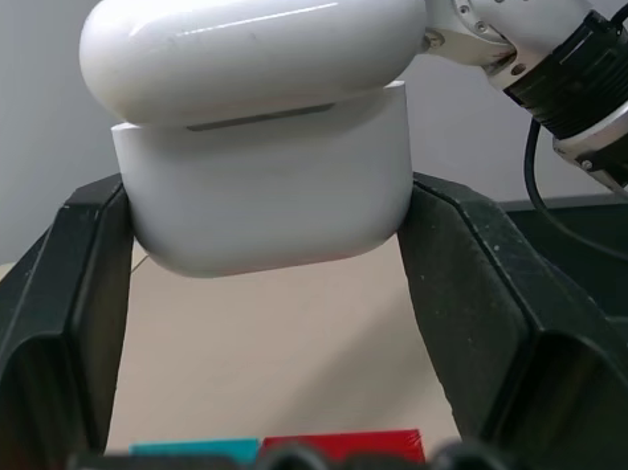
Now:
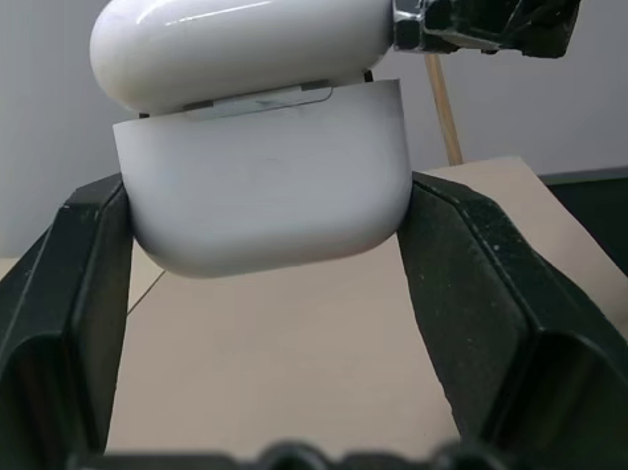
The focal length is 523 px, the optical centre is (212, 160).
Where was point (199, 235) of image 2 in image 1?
moved
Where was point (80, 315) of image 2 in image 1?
on the gripper
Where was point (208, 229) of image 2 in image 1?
moved
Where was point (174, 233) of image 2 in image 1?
moved
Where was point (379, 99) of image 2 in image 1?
moved
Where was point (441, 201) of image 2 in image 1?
on the gripper
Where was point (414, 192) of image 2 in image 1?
on the gripper
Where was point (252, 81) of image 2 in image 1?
moved
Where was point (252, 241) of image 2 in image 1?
moved
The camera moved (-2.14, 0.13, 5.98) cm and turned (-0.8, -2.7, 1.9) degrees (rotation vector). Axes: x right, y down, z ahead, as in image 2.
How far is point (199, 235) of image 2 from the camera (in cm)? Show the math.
Match in image 1: it moved, so can't triangulate
Depth by eye: about 8.6 cm
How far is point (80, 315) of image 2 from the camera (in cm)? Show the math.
Match in image 1: it moves with the camera, so can't triangulate
Depth by eye: about 6.2 cm
